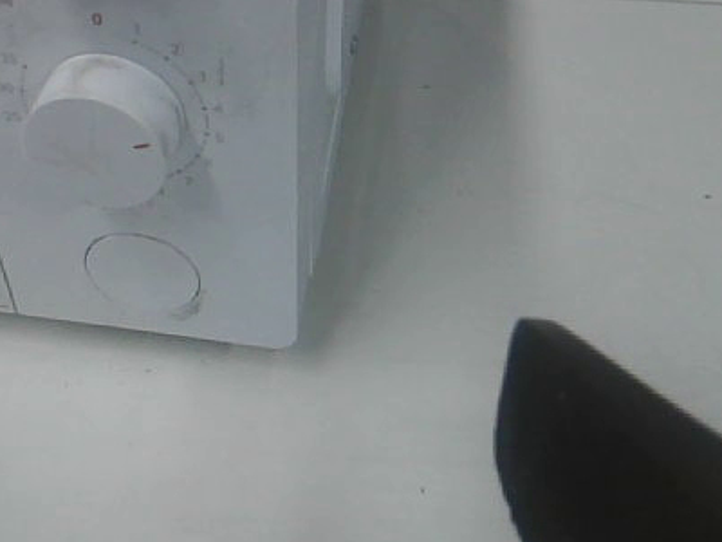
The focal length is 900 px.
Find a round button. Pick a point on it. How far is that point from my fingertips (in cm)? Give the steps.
Where the fingertips would meet: pixel (230, 385), depth ≈ 12.0 cm
Round button: pixel (143, 277), depth ≈ 27.3 cm
Ahead = object depth - fingertip depth = 27.3 - 12.0 = 15.3 cm
Right of the fingertips ≈ -2.6 cm
Down from the fingertips ≈ 0.7 cm
Distance = sqrt(ahead^2 + right^2 + down^2) = sqrt(15.3^2 + (-2.6)^2 + 0.7^2) = 15.5 cm
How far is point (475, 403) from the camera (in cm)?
28.7
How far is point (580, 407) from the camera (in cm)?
9.7
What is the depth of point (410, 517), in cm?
26.0
